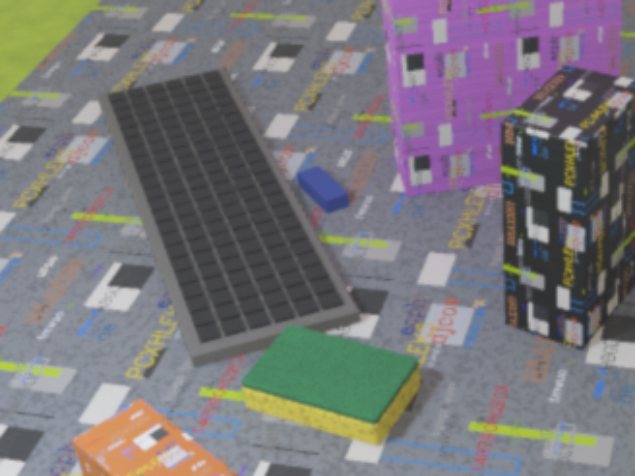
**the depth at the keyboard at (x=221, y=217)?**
Its depth is about 110.0 cm.

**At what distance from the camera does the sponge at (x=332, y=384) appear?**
Its depth is about 89.7 cm.

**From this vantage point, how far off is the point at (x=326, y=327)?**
About 98.2 cm from the camera.

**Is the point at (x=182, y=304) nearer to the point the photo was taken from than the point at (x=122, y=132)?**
Yes.

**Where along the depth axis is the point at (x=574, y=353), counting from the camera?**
93.6 cm, roughly.

